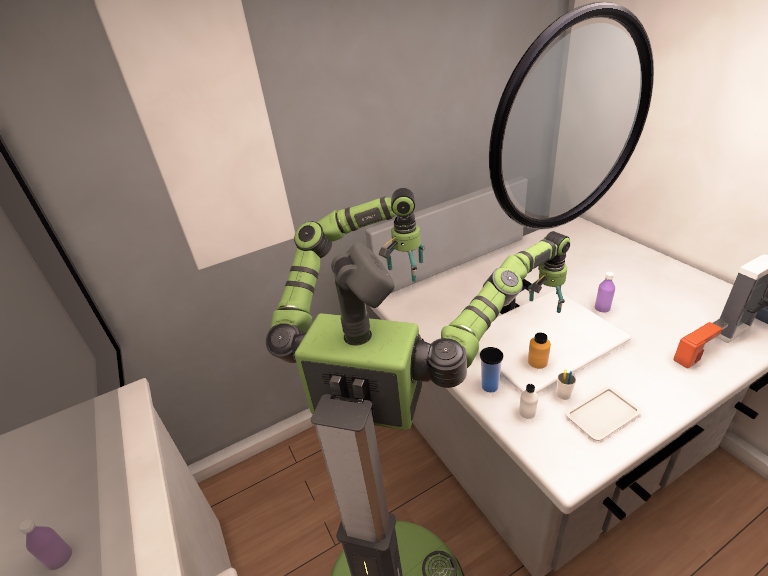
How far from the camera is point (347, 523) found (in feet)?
4.22

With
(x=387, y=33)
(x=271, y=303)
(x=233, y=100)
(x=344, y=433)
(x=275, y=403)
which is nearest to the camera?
(x=344, y=433)

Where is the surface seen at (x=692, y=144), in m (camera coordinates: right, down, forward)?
(1.326, -0.617, 2.001)

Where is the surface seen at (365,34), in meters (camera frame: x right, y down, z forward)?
(-0.076, -1.038, 1.905)

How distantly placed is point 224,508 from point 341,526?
4.304 ft

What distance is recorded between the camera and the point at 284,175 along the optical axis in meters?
2.02

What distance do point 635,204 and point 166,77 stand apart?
2174 millimetres

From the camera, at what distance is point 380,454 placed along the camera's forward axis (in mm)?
2554

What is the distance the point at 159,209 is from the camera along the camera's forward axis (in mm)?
1832

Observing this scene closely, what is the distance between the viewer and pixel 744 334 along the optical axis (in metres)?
1.79

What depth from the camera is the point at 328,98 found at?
1954 mm

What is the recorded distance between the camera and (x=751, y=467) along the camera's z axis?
2288 mm

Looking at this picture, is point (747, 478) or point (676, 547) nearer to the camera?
point (676, 547)

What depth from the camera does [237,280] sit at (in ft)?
7.03

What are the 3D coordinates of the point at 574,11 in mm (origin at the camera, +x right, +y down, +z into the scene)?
(476, -691, 1163)

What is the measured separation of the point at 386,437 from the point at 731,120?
218.4 cm

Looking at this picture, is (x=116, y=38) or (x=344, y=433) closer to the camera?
(x=344, y=433)

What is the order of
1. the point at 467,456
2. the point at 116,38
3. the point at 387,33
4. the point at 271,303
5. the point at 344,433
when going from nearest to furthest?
the point at 344,433, the point at 116,38, the point at 387,33, the point at 467,456, the point at 271,303

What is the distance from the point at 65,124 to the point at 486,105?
5.983 ft

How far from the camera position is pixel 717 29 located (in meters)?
1.77

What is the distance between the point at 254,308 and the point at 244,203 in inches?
21.12

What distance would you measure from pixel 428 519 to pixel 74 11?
7.951ft

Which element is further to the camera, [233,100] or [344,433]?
[233,100]
